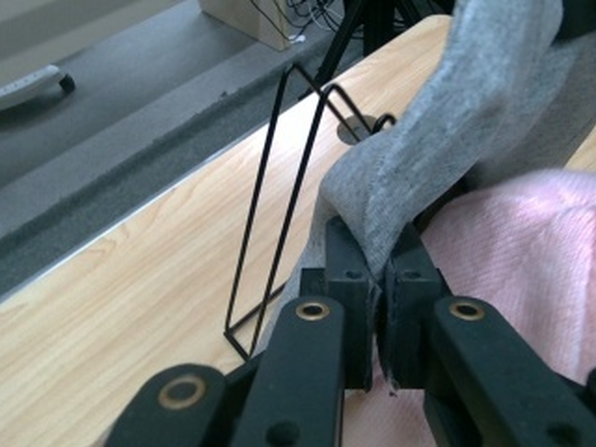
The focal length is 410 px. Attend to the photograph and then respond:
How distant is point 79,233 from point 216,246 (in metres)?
0.981

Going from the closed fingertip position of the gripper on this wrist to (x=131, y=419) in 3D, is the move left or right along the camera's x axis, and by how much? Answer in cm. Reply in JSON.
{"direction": "left", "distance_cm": 3.9}

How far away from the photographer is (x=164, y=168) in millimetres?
1281

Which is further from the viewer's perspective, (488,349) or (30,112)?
(30,112)

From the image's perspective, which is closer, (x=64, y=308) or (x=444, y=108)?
(x=444, y=108)

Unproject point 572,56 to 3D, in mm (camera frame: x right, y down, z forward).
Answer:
(93, -56, 129)

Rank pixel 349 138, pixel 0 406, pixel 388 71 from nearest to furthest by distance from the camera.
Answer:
pixel 0 406 < pixel 349 138 < pixel 388 71

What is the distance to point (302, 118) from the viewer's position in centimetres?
43.9

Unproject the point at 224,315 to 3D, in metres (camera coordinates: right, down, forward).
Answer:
(-0.056, 0.070, 0.314)

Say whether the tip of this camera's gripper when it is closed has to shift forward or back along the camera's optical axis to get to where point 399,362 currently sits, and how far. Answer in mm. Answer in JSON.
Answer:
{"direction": "back", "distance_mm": 30}

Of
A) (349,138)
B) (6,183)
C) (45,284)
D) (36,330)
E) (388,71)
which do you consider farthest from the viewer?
(6,183)

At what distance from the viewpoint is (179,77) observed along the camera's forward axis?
156.6 centimetres

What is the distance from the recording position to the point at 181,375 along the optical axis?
0.203 feet

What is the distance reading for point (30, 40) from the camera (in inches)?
41.88

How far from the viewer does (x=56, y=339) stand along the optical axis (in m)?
0.322

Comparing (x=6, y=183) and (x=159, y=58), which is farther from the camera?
(x=159, y=58)

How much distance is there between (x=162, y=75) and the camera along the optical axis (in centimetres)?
159.0

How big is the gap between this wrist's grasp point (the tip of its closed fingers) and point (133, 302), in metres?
0.270

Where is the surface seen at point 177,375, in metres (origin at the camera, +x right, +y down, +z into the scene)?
(-0.018, 0.023, 0.062)

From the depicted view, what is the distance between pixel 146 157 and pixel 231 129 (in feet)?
0.936

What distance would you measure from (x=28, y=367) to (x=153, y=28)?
183.9cm

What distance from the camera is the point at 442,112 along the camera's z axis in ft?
0.277

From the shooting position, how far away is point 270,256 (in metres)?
0.341

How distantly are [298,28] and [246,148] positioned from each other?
1.466 meters

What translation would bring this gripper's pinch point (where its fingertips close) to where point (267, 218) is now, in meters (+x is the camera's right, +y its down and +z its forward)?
(-0.044, -0.012, 0.252)

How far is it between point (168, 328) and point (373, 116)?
0.942 feet

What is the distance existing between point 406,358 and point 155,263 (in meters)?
0.305
